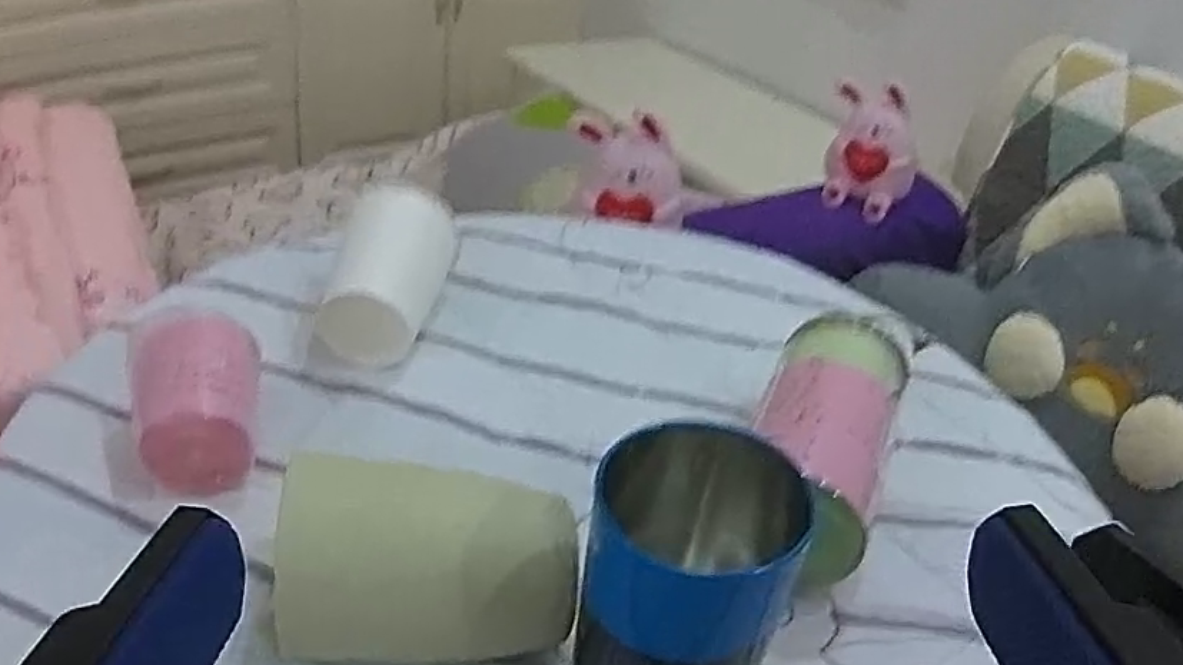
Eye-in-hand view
For a grab at the centre of this view, which way should the robot correct to get the small pink cup near (193, 368), right or left?
Left
If the wrist rolled 180 degrees so the camera is upside down, would the blue metal cup near (703, 516) show up to the right or left of the small pink cup near (193, 368)?
Left
If tape were laid horizontally from the left edge of the picture, which would it reach only using more tape, the white cup near (401, 245) or the blue metal cup near (703, 516)?
The blue metal cup
If the true camera distance of the white cup near (401, 245) were mistakenly recorded as the distance of the blue metal cup near (703, 516), would the recorded value for the blue metal cup near (703, 516) be too low or too high?
Too high
If this image loads line by line from the top down, which of the small pink cup near (193, 368) or the white cup near (401, 245) appears on screen first?
The white cup
If an ultrasonic sensor beside the lens pinged both, which echo would return last: the blue metal cup near (703, 516) or the white cup near (401, 245)?
The white cup
